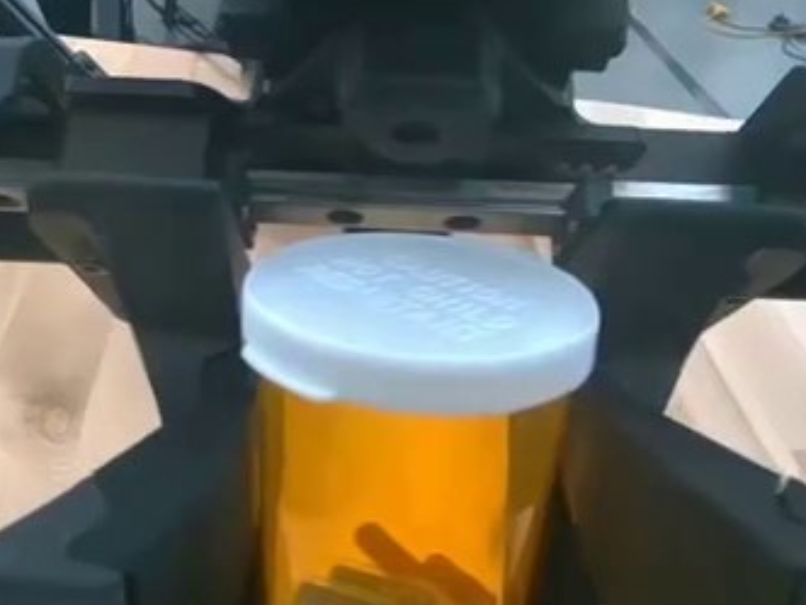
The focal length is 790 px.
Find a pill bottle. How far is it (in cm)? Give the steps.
Pixel: (421, 336)
Edges: (258, 487), (549, 487)
Span in the image = 549 - 258 = 291 px
Real span: about 3.6 cm
Distance = focal length * real span / span in the image = 790 * 3.6 / 291 = 9.8 cm
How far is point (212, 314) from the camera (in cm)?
12.2
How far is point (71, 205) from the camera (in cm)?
11.4
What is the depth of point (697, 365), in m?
0.423
